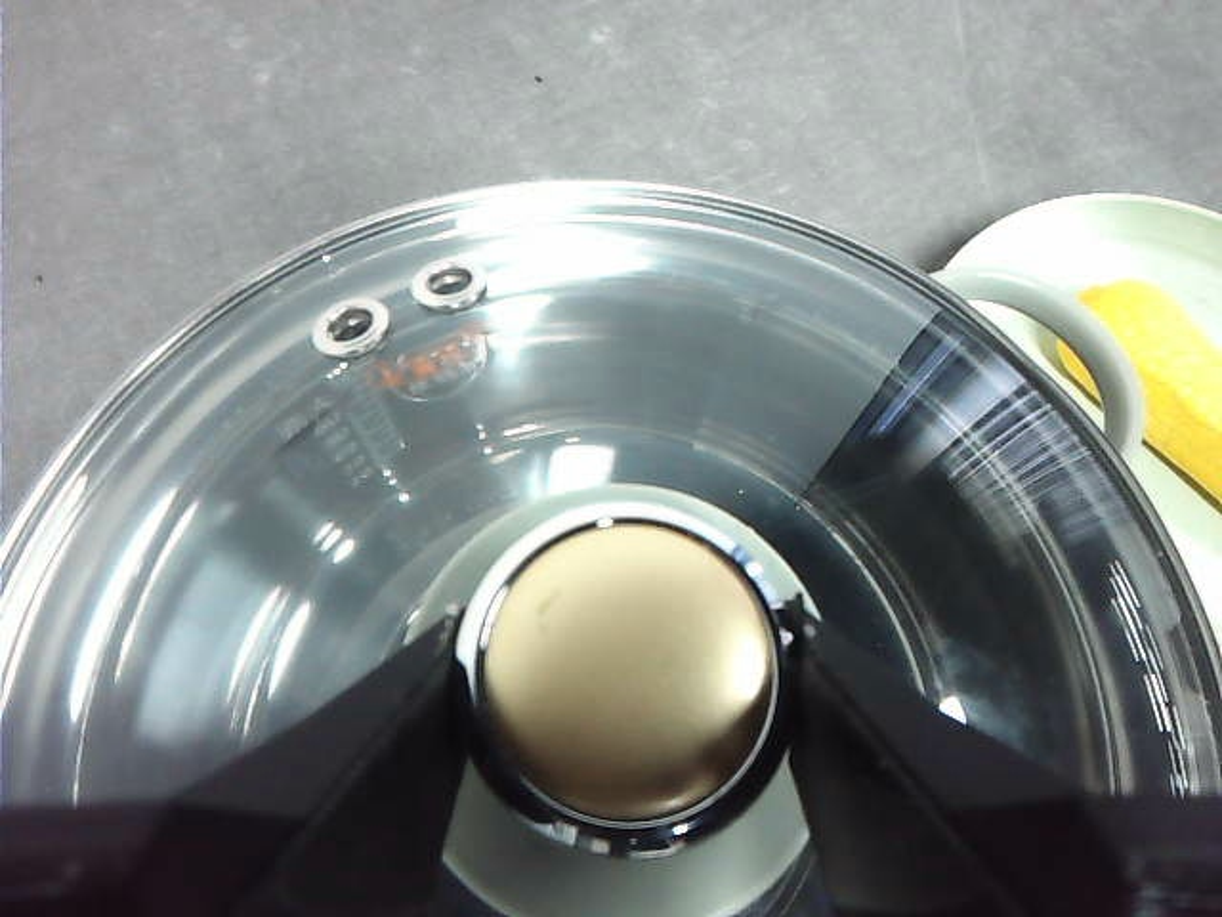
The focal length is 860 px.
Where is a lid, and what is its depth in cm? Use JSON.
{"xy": [464, 367], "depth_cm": 18.9}
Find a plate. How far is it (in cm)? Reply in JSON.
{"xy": [1075, 243], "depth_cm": 38.7}
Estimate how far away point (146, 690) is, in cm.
16.8
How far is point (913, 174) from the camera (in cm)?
40.8
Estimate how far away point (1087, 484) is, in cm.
17.7
